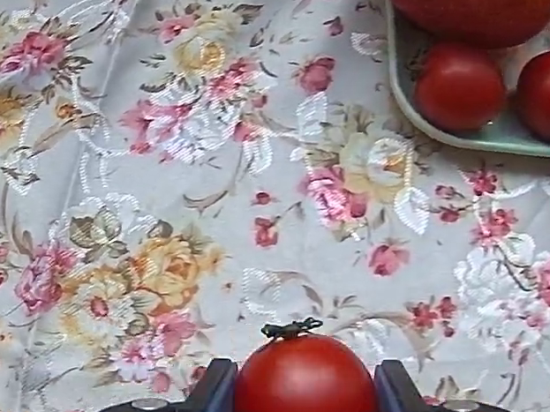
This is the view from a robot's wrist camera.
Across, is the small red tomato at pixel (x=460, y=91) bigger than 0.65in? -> yes
